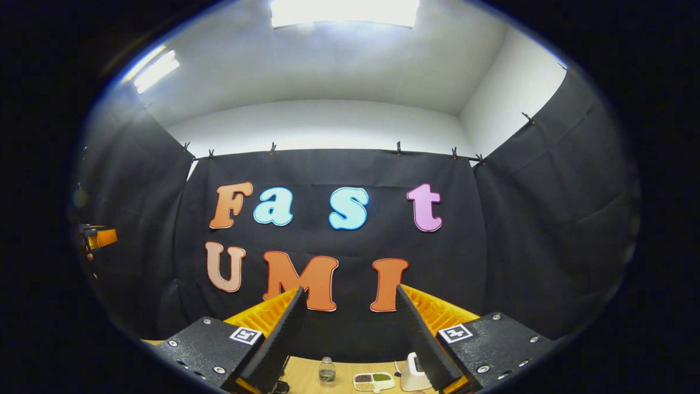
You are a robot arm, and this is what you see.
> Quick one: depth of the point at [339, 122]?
212.3 centimeters
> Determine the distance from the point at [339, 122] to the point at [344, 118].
10.0 centimeters
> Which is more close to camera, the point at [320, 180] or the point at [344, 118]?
The point at [320, 180]
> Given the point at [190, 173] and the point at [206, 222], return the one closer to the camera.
The point at [206, 222]
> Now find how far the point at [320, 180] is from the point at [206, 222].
72.6 centimeters
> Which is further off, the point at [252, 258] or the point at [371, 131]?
The point at [371, 131]
